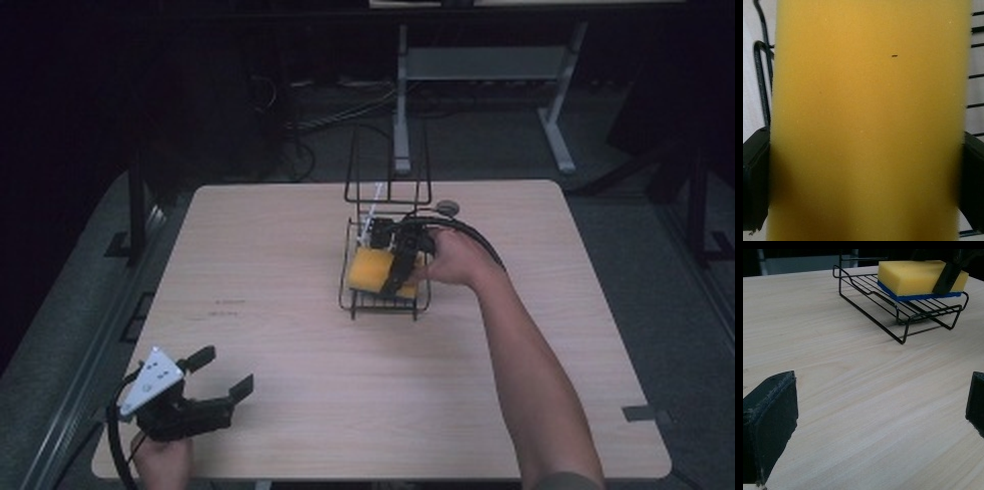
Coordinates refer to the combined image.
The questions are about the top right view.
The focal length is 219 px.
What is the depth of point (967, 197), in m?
0.072
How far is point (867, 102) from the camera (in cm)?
6.3
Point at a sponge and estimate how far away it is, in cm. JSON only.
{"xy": [869, 120], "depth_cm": 6.3}
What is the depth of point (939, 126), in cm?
6.6
